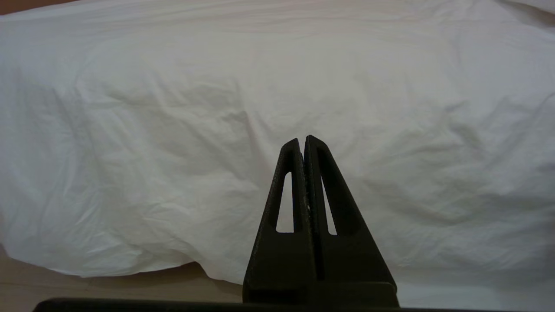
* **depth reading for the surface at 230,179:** 45.7 cm
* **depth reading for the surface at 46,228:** 51.2 cm
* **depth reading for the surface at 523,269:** 45.1 cm
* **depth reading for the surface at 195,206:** 46.4 cm
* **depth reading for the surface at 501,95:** 38.8 cm
